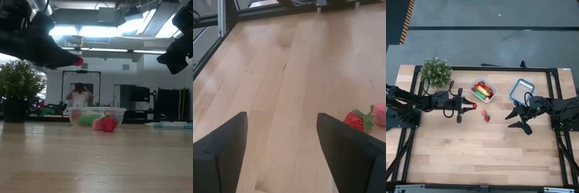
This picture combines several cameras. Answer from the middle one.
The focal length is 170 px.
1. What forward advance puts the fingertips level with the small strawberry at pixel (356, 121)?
112 mm.
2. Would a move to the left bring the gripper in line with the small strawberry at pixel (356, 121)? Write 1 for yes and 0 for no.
0
